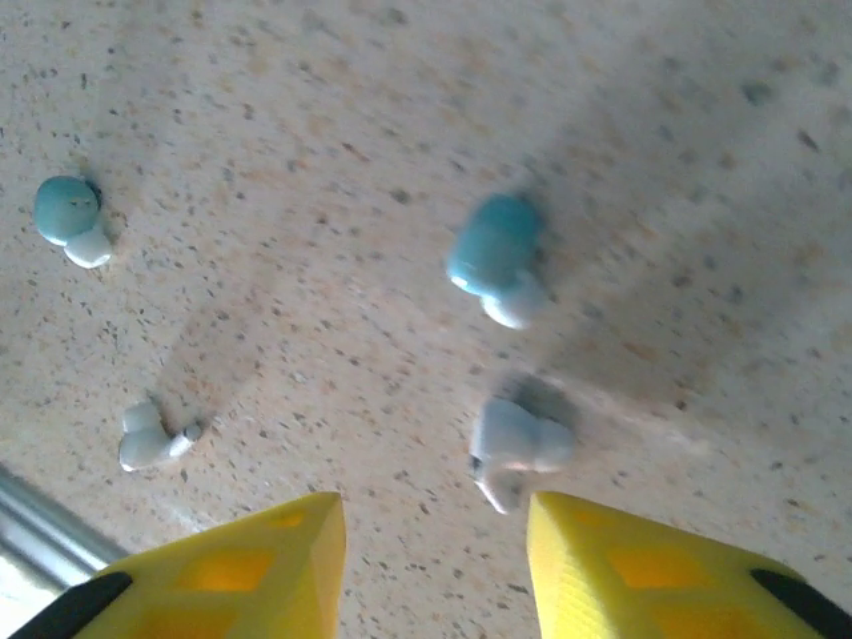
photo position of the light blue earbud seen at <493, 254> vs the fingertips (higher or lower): higher
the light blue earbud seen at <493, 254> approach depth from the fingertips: 31 mm
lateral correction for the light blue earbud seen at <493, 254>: right
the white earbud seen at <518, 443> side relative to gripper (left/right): right
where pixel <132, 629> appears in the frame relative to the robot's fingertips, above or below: below
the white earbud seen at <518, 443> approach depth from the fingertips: 29 mm
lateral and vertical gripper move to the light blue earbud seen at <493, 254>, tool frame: 11 mm to the right and 39 mm up
